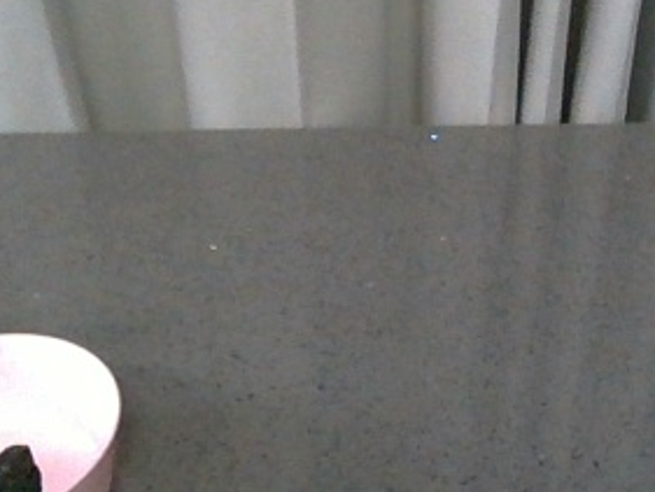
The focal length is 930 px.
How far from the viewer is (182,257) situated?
1.911 ft

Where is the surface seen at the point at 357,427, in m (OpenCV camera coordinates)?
(0.015, 0.088, 0.445)

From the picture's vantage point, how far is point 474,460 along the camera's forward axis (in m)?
0.42

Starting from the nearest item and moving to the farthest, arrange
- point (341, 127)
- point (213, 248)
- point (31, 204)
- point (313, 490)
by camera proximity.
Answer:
point (313, 490) → point (213, 248) → point (31, 204) → point (341, 127)

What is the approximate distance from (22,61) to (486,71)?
1.161 ft

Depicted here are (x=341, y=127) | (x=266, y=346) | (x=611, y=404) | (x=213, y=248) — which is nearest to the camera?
(x=611, y=404)

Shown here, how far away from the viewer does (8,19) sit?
699 mm

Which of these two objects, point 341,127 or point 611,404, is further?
point 341,127

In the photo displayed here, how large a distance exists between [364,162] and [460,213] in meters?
0.10

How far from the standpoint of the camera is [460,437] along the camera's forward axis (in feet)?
1.44

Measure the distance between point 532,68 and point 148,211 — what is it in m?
0.30

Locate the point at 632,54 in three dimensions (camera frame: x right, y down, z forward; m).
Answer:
(0.228, -0.143, 0.691)

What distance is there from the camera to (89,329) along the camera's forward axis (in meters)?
0.52

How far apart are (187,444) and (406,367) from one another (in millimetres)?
121

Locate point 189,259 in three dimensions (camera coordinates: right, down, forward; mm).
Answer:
(-85, 9, 580)

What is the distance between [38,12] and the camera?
2.288 feet

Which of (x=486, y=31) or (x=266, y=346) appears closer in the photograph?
(x=266, y=346)

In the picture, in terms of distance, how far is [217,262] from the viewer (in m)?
0.58

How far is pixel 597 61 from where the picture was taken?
0.69 metres

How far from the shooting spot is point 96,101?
764 mm

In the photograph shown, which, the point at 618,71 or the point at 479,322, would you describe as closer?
the point at 479,322

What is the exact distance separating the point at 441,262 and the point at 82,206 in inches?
9.87

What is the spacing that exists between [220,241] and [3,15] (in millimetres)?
260
